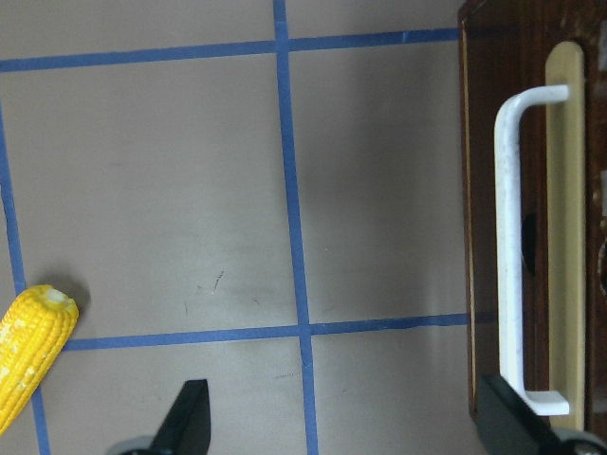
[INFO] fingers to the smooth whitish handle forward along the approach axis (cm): 5.8
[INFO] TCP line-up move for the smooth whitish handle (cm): right: 10.9, down: 3.7
